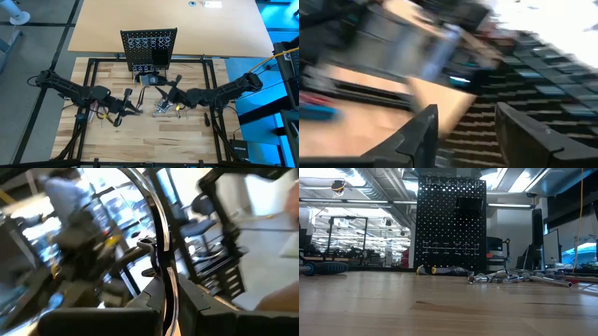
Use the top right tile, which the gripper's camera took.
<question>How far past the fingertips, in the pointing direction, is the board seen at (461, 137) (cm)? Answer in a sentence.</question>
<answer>Measured along the approach axis, the fingertips are short of the board seen at (461, 137) by 25.6 centimeters.</answer>
